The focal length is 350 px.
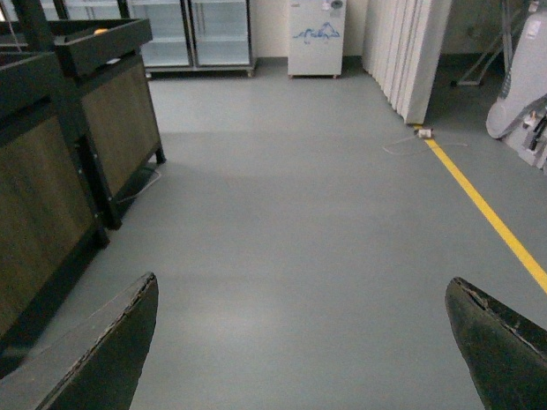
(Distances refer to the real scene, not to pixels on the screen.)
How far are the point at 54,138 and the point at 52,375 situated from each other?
1.267 metres

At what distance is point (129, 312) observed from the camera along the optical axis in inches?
3.17

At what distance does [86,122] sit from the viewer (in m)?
1.257

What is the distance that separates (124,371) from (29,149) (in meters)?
1.161

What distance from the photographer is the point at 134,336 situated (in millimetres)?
83

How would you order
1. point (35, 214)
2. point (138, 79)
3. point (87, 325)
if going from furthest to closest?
point (138, 79)
point (35, 214)
point (87, 325)

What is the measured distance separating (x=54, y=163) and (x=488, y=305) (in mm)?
1283

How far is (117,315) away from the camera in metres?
0.078

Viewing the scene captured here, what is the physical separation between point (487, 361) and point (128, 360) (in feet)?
0.278

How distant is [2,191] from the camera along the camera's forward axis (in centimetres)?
90.9

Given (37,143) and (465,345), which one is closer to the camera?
(465,345)

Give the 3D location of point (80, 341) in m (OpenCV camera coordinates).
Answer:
(-0.039, 0.028, 0.070)

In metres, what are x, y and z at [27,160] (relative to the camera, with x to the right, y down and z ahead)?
(-0.704, -0.129, 0.997)

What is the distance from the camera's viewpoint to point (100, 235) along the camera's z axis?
1.305 m

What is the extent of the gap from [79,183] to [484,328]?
1.385 m

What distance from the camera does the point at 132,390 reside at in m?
0.085

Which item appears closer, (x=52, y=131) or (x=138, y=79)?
(x=52, y=131)

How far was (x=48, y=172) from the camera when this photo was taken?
1.083 m

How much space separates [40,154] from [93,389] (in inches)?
47.29

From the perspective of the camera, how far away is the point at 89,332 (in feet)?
0.238

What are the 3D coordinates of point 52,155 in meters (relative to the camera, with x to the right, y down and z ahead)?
(-0.700, -0.157, 1.103)

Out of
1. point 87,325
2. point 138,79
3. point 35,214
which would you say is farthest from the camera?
point 138,79
